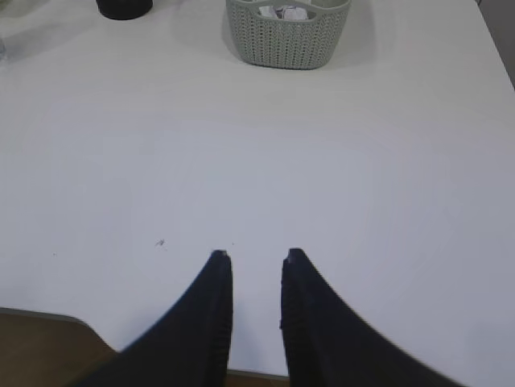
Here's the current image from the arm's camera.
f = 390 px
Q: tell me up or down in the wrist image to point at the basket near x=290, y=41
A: up
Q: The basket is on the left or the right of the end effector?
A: right
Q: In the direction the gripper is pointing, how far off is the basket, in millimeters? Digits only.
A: 393
